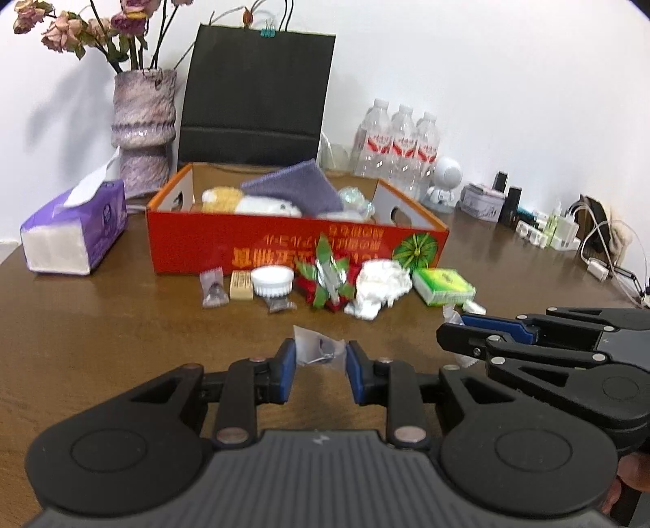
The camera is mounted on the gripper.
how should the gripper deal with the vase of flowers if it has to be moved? Grip the vase body gently and keep it upright, without touching the blooms.
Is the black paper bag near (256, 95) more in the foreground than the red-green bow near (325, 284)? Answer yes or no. No.
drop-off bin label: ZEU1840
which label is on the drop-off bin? The drop-off bin is labelled ZEU1840.
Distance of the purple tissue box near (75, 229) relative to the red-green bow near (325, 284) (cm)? 26.5 centimetres.
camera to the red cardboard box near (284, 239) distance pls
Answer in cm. 29.5 centimetres.
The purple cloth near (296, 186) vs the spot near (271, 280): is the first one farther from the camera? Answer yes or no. Yes.
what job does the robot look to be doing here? It looks like it's tidying up a table, probably sorting small items into or out of a box.
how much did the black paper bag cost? Can't tell from a photo.
